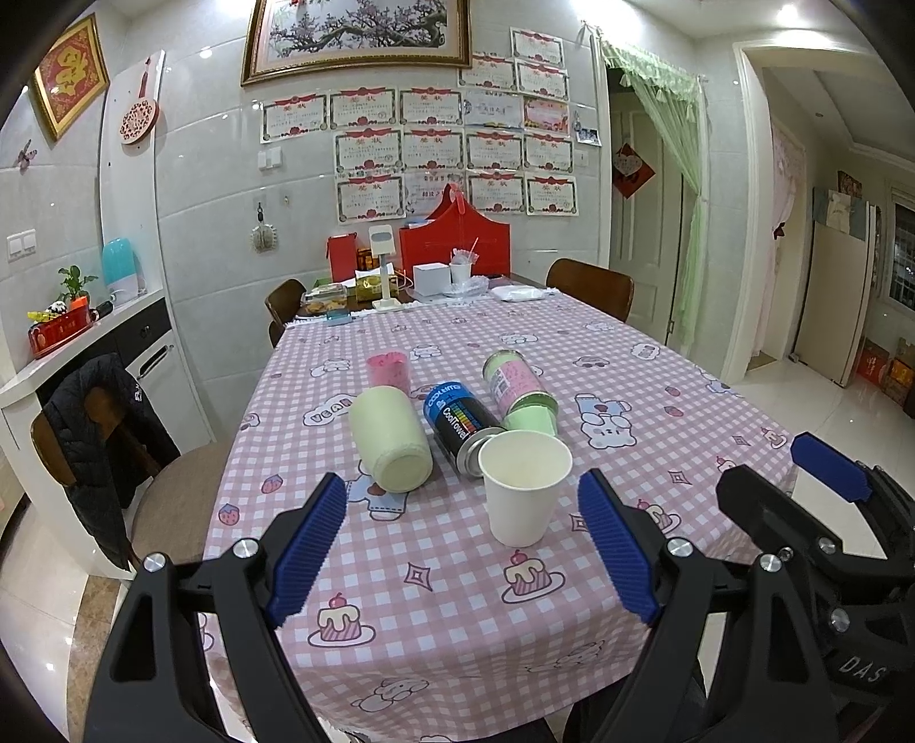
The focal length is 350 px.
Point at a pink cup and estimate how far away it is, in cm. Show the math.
Position in the image: (388, 370)
Opposite edges: (368, 373), (409, 373)
Size in pixels = 409 - 368 = 41 px
True size ≈ 5.8 cm
Depth = focal length * true size / size in pixels = 350 * 5.8 / 41 = 49.5 cm
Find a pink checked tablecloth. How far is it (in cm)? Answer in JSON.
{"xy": [458, 600], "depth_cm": 23.9}
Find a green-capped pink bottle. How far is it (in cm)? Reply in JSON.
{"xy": [519, 390], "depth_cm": 40.6}
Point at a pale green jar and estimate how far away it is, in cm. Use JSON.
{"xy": [390, 438], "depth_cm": 32.9}
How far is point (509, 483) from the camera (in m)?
0.298
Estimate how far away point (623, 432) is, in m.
0.425
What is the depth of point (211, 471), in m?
0.774
